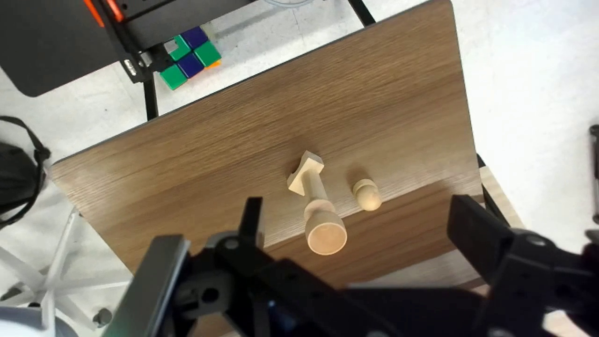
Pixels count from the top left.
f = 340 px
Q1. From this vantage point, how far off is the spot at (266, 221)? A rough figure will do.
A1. 0.60 meters

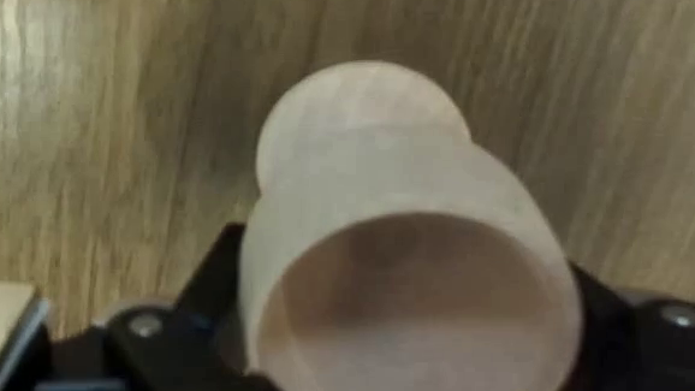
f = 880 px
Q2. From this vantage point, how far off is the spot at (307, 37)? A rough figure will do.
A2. 0.17 meters

